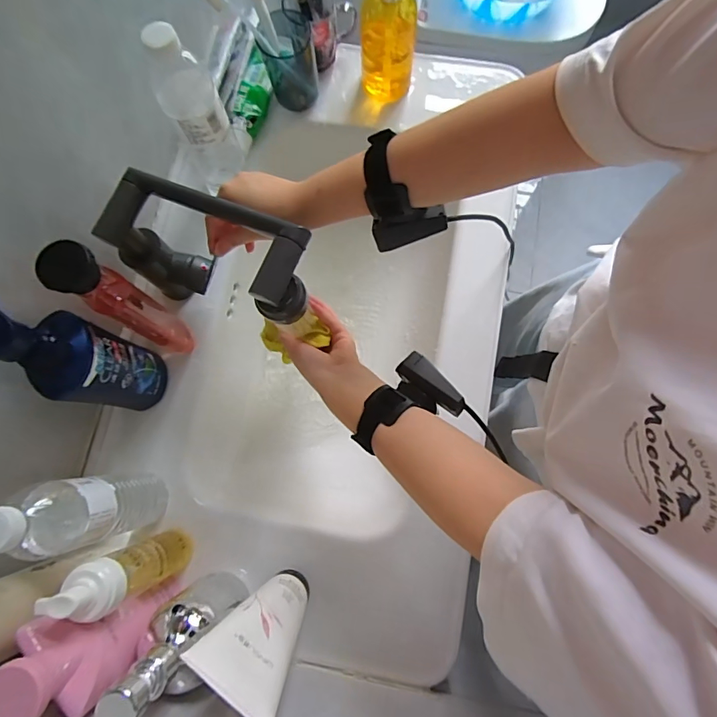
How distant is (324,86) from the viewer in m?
0.643

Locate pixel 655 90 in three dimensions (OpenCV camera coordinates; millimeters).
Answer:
(162, -146, 239)

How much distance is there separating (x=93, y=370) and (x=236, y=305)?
0.230 metres

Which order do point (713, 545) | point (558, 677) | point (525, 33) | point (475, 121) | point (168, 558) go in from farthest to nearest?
point (525, 33) > point (168, 558) > point (475, 121) > point (558, 677) > point (713, 545)

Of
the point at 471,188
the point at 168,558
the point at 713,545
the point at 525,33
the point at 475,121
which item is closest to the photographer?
the point at 713,545

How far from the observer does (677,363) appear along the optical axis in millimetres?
224

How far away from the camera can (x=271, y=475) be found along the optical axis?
58.9cm

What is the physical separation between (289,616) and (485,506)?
230 mm

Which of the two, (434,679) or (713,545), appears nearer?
(713,545)

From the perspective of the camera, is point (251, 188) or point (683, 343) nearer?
point (683, 343)

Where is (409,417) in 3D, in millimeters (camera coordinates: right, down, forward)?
(44, 51, 380)

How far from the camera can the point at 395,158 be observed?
351mm

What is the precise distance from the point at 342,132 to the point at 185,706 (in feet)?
2.245

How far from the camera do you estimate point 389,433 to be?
37.0 centimetres

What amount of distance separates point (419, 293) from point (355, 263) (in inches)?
4.89

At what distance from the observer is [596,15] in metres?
1.030

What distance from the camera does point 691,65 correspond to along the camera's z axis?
223mm

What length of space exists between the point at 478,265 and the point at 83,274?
0.430 metres

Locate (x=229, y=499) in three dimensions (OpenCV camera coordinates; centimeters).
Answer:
(-15.9, 17.3, 54.0)

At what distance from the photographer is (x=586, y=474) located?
27.2cm

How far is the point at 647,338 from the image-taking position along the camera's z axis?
251mm

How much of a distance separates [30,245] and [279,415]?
1.260 ft

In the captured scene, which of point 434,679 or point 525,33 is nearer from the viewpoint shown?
point 434,679
